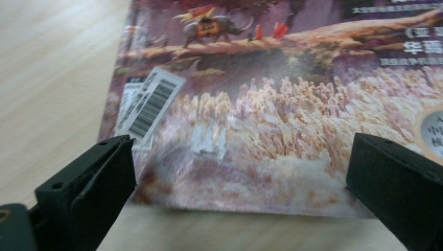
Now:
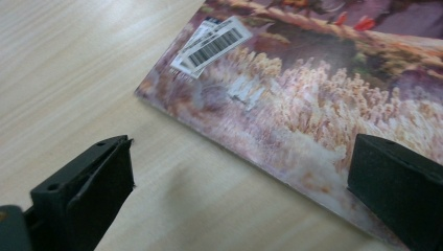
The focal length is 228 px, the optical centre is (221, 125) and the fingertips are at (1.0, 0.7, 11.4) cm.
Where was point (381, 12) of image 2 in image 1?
[287, 14]
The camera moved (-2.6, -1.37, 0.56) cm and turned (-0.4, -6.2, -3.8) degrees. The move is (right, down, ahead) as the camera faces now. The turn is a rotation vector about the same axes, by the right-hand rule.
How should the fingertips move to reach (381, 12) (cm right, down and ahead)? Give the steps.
Match in image 1: (287, 14)
Lens distortion: small
Without the rotation = (287, 14) rotated by (0.4, 6.2, 3.8) degrees = (323, 13)
Disparity in x = 323 - 381 = -58 px
Pixels from centre = 323 - 221 = 102 px
Depth = (focal length * move right - pixels from centre * move ahead) / disparity = (228 * (-2.6) - 102 * 0.56) / (-58) = (-592.8 - 57.12) / (-58) = -649.92 / (-58) = 11.2 cm
Right of the camera ≈ 8.0 cm
Down from the camera ≈ -5.7 cm
Offset = (right, down, depth) - fingertips = (8.0, -5.7, 11.2) - (1.0, 0.7, 11.4) = (7.0, -6.4, -0.2) cm
Between the fingers? no
